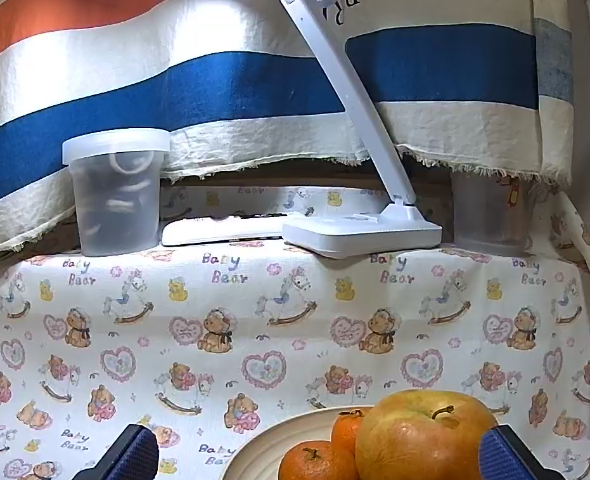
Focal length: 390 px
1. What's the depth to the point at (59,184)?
Depth: 32.6 centimeters.
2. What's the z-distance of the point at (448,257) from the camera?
Depth: 30.7 centimeters.
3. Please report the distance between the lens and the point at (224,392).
Looks like 30.3 centimeters.
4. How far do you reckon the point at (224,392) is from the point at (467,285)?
Approximately 22.4 centimeters.
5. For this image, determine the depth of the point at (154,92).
Roughly 35.9 centimeters.
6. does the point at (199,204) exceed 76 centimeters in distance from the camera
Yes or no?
no
